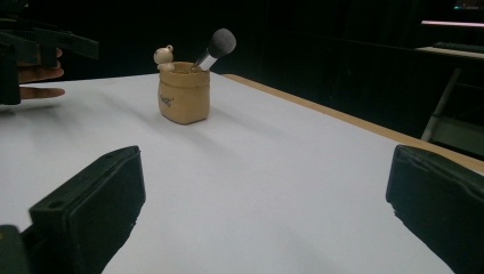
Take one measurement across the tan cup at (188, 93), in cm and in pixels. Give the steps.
Real span ≈ 7.3 cm
Edge pixels: (159, 93), (209, 93)
Apparent span = 209 - 159 = 50 px
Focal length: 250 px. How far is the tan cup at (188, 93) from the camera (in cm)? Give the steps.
Depth = focal length * real span / apparent span = 250 * 7.3 / 50 = 36.5 cm
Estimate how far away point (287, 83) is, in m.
1.52
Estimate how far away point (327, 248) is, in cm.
19.4
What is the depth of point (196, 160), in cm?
28.8
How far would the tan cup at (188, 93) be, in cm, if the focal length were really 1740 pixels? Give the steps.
Depth = focal length * real span / apparent span = 1740 * 7.3 / 50 = 254.0 cm
